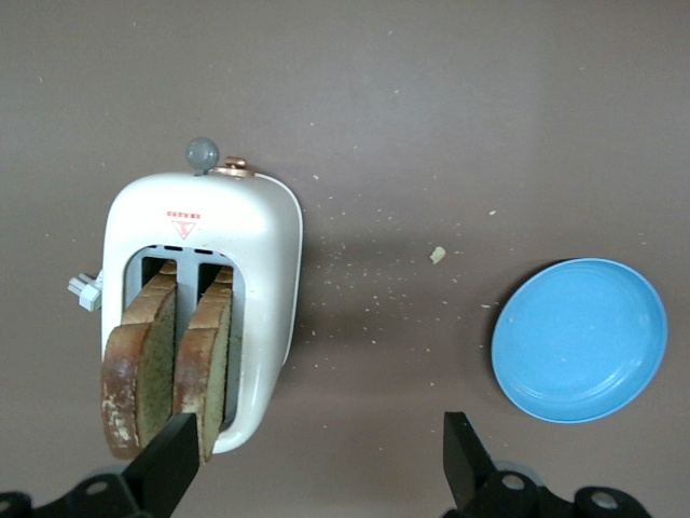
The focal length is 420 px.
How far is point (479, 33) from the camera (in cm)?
42.1
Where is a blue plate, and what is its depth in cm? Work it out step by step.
Location: (578, 345)
Endpoints: (516, 404), (642, 277)
Apparent size = √((642 − 516)² + (404 − 277)²) = 179 px
Real size ≈ 19.8 cm
Depth = focal length × real size / apparent size = 420 × 19.8 / 179 = 46.5 cm
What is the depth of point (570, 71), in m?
0.430
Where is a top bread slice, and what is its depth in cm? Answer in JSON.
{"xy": [140, 348], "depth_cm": 24.8}
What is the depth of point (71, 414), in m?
0.498
